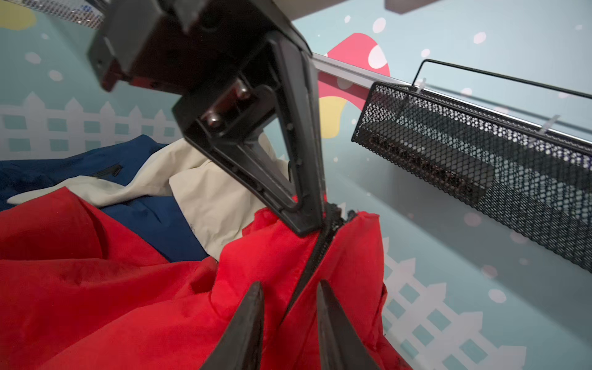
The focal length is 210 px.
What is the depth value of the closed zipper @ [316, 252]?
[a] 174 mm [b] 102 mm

b

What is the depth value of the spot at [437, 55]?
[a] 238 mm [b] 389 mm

b

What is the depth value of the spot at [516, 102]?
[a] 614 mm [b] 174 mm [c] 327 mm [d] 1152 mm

c

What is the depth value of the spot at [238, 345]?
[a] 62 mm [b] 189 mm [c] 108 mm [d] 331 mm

a

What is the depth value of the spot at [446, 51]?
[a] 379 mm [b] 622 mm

a

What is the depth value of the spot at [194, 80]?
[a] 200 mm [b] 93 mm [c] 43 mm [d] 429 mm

b

